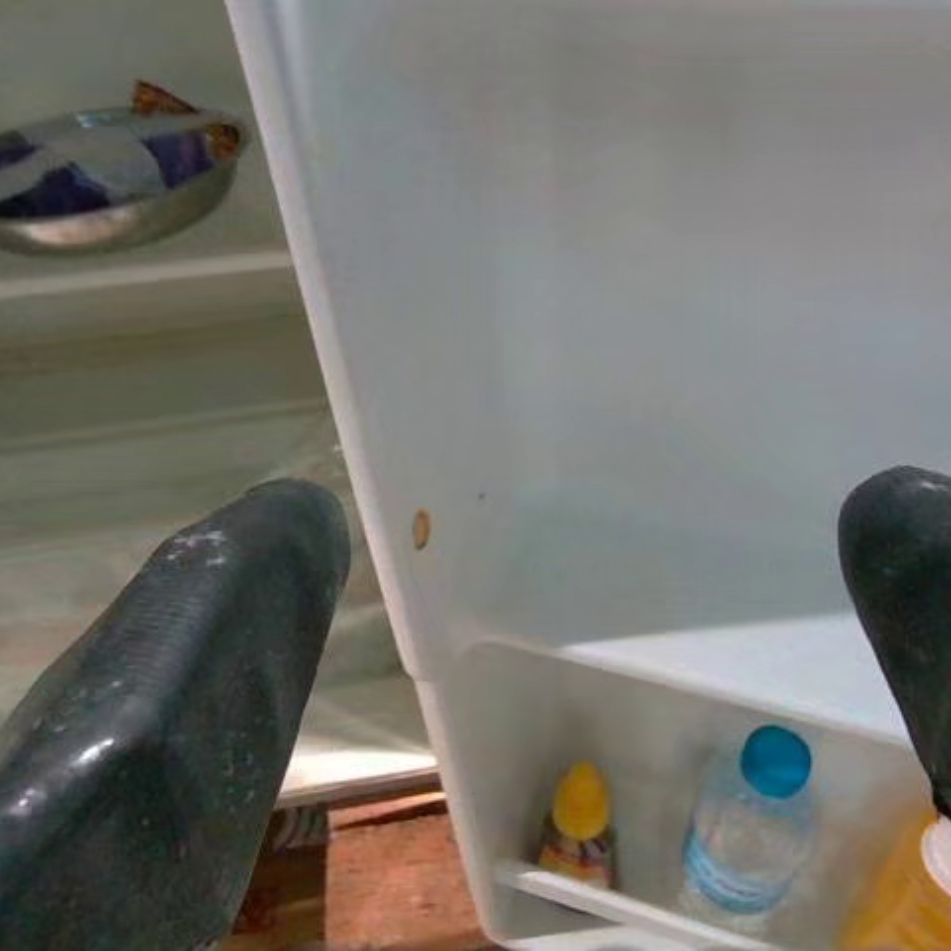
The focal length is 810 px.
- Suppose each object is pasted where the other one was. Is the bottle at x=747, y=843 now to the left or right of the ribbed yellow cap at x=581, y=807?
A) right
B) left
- B
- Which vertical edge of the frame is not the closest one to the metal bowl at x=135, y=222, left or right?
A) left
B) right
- B
